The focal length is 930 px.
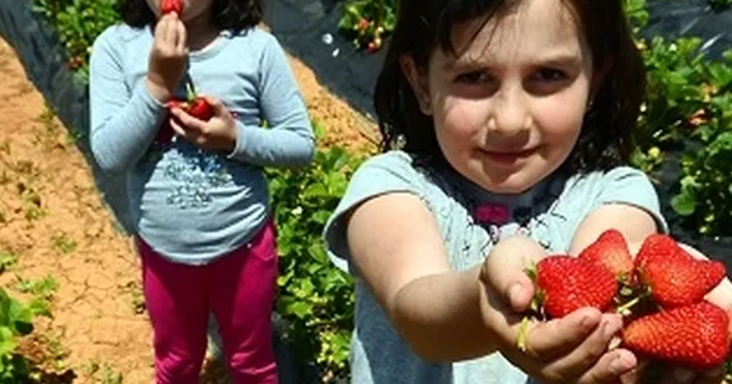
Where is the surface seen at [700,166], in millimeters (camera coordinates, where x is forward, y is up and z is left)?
(4431, 134, -1658)

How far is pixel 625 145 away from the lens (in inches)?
60.5

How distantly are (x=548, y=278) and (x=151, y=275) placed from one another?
82.3 inches

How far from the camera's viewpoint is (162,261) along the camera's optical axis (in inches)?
111

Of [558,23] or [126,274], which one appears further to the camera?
[126,274]

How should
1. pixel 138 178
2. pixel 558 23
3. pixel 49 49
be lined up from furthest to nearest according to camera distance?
pixel 49 49 > pixel 138 178 > pixel 558 23

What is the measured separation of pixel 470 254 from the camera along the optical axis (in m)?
1.43

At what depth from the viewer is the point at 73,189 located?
5.92 metres

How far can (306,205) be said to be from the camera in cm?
417

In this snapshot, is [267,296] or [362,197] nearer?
[362,197]

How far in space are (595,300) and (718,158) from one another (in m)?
3.71

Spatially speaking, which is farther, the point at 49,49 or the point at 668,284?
the point at 49,49

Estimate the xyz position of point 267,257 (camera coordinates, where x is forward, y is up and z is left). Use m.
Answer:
(2.93, -0.21, 0.29)

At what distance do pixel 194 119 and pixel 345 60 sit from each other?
4645mm

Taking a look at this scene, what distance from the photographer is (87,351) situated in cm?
451

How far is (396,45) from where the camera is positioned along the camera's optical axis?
4.91 feet

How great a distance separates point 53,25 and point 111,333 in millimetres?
3491

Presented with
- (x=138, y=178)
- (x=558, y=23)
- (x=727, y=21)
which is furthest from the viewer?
(x=727, y=21)

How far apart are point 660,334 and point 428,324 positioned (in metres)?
0.29

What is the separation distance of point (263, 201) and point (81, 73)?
163 inches

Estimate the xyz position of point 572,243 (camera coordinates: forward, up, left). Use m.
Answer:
(1.39, -0.08, -0.32)

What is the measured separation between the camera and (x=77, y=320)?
4.74 m

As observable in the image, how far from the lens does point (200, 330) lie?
3.02 metres
